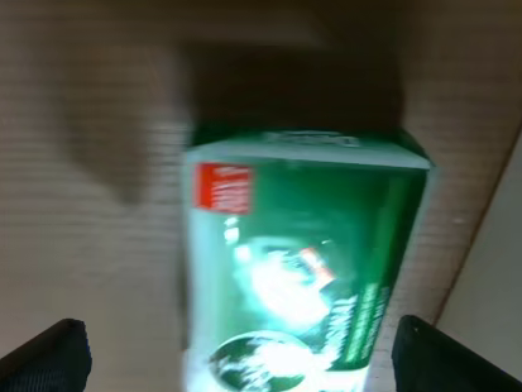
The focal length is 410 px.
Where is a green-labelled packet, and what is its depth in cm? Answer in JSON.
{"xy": [305, 196], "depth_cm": 8.7}
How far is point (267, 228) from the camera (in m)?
0.09
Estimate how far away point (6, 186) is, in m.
0.12
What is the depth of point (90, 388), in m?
0.17
